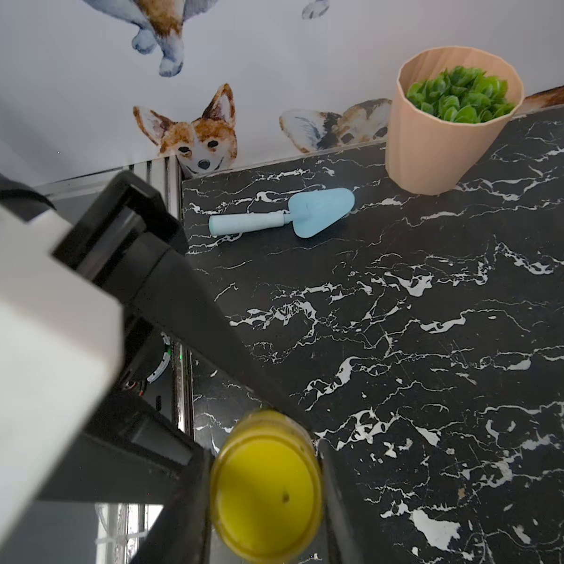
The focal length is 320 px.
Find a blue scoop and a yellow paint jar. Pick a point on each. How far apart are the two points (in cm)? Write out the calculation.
Blue scoop: at (318, 208), depth ~ 42.5 cm
Yellow paint jar: at (265, 473), depth ~ 8.3 cm
Gap in the image plane ~ 15.8 cm
Depth gap = 42.5 - 8.3 = 34.2 cm
Total distance = sqrt(gap in the image plane**2 + depth gap**2) = sqrt(15.8**2 + 34.2**2) = 37.7 cm
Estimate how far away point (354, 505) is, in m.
0.07
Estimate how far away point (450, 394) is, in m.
0.33
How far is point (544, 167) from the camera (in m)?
0.44
